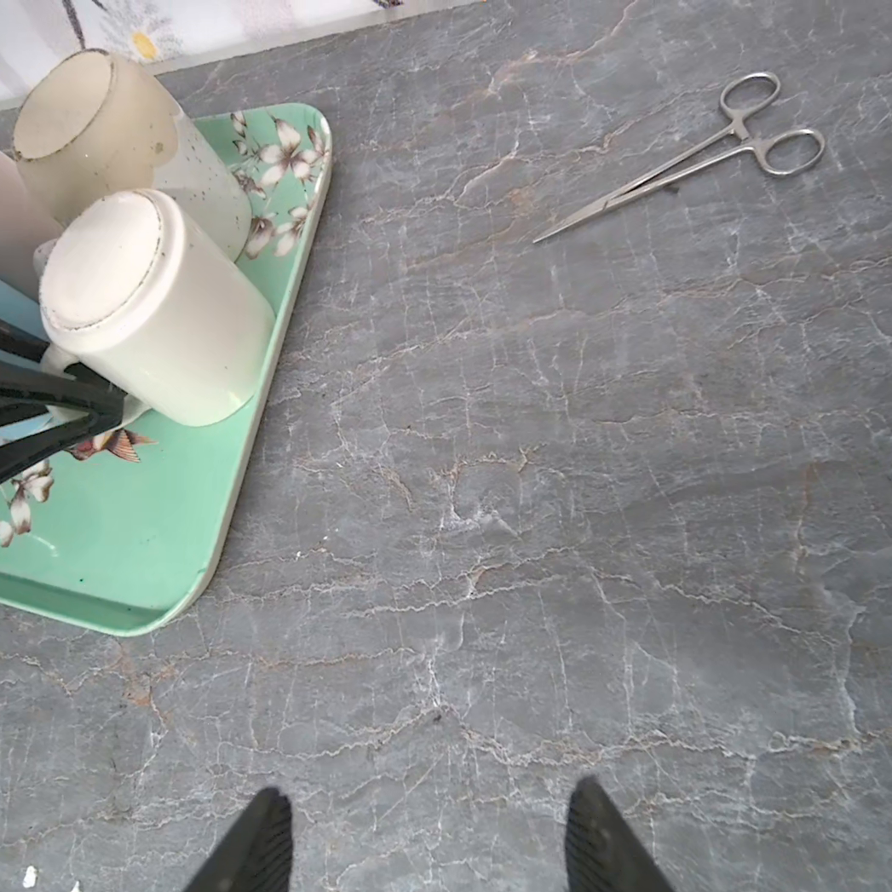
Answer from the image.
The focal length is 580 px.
[request] To remove the mug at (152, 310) from the shot by discarding one half, left or right, which half goes?
[reply] Left.
[request] From the camera's view, which side of the gripper is the mug not on, right or left?
[reply] Right.
